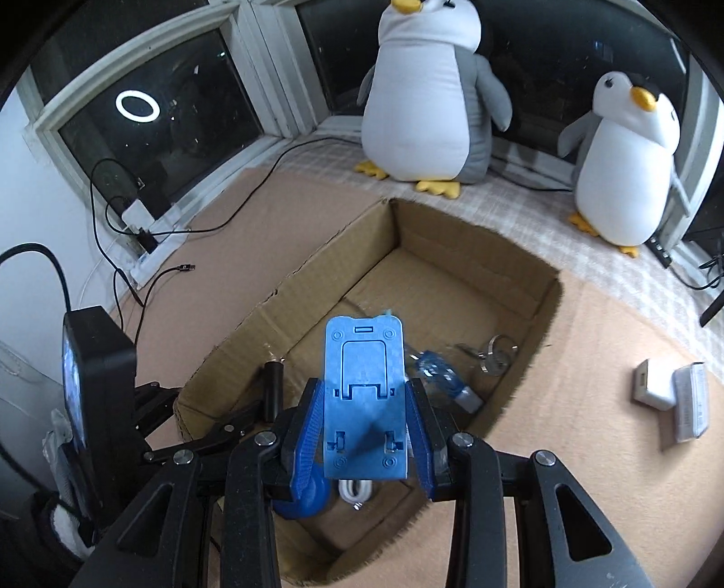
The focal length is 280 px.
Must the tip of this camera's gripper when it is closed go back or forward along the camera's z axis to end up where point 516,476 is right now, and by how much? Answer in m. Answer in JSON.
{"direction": "back", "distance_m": 0.066}

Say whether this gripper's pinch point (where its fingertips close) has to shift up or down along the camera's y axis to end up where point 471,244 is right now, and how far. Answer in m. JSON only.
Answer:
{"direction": "up", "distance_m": 0.092}

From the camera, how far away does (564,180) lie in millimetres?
286

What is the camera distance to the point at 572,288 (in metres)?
0.216

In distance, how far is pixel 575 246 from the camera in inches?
9.54

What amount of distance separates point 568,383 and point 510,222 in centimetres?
18.8

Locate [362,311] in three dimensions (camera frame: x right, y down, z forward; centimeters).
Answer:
(-0.1, -0.2, 24.6)

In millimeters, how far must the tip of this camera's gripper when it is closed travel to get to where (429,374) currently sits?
71

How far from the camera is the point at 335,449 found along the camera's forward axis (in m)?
0.109

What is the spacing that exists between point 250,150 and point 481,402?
2.015 ft

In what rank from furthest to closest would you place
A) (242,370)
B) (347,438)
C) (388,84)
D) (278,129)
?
(278,129)
(388,84)
(242,370)
(347,438)

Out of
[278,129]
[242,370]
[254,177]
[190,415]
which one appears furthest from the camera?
[278,129]

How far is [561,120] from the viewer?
0.795 feet

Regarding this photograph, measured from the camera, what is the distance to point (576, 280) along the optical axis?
219 millimetres

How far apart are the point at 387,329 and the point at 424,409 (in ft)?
0.150

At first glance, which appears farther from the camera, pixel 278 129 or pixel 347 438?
pixel 278 129

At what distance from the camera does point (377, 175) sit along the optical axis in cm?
35.8

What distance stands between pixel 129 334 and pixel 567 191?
2.207ft

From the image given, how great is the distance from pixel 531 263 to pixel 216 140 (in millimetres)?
594

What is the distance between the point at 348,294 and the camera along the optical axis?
0.255 m

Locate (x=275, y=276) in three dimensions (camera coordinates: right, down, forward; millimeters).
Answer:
(-97, -41, 297)

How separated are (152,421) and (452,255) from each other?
0.280 metres

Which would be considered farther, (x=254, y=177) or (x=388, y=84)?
(x=254, y=177)

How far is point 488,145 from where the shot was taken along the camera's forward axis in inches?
10.98

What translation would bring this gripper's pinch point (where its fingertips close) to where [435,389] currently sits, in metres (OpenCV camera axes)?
(0.051, 0.017, 0.061)

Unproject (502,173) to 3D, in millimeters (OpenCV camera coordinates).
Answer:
(197, -200, 325)

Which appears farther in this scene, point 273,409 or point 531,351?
point 273,409
